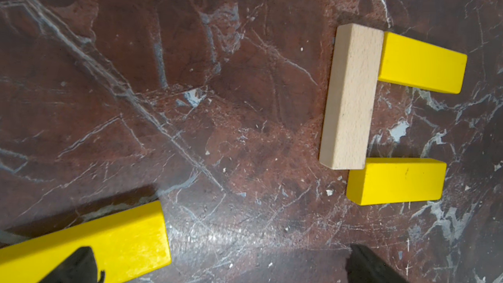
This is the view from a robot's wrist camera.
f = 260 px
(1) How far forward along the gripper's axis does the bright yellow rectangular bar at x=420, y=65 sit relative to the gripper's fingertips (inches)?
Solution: Roughly 4.8 inches
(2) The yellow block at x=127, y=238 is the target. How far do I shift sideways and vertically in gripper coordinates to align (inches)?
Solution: 1.9 inches to the left and 1.0 inches down
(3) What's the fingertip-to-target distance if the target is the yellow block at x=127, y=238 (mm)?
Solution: Roughly 61 millimetres
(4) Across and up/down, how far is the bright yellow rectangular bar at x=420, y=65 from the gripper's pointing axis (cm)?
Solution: 14.4 centimetres to the right and 2.9 centimetres up
